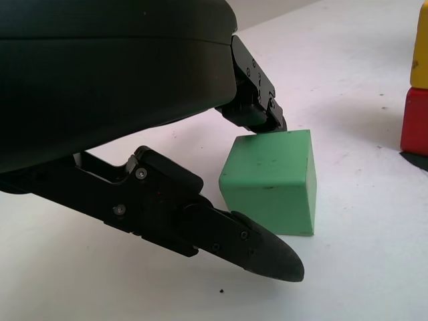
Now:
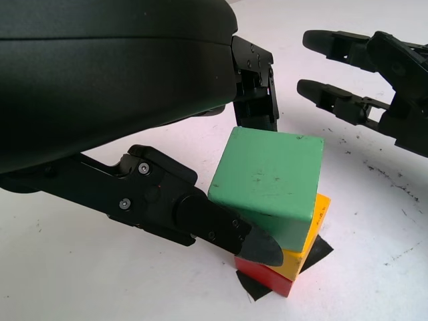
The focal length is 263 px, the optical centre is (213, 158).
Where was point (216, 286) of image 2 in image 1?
[371, 166]
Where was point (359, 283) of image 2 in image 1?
out of view
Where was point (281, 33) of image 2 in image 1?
out of view
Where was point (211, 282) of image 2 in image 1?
[364, 163]
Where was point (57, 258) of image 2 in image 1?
[189, 148]
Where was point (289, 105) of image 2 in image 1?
out of view
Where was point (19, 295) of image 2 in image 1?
hidden
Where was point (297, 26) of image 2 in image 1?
out of view
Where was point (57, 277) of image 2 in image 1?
[189, 161]
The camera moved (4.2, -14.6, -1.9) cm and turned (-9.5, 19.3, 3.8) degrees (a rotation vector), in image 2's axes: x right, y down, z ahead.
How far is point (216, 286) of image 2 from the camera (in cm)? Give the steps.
Same point in image 1: (371, 166)
Lens distortion: small
Corrected for the turn = (371, 166) rotated by (9.5, -19.3, -3.8) degrees = (267, 117)
Disparity in y = 117 − 286 = -169 px
Pixels from centre = 117 − 158 = -41 px
Depth = (focal length × move down − pixels from centre × move ahead) ÷ disparity = (263 × (-14.6) − (-41) × (-1.9)) ÷ (-169) = (-3839.8 − 77.9) ÷ (-169) = -3917.7 ÷ (-169) = 23.2 cm
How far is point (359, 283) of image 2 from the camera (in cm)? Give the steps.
Same point in image 1: out of view, so can't triangulate
Depth by eye ≈ 21.7 cm
